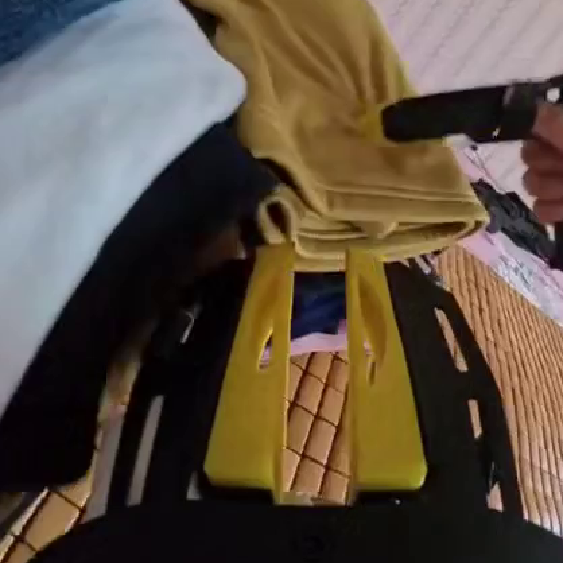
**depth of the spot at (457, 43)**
It's 171.5 cm away.

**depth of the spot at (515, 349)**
It's 72.3 cm away.

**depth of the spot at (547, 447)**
It's 54.7 cm away.

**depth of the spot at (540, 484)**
It's 47.6 cm away.

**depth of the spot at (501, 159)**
It's 189.6 cm away.

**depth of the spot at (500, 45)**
It's 163.6 cm away.

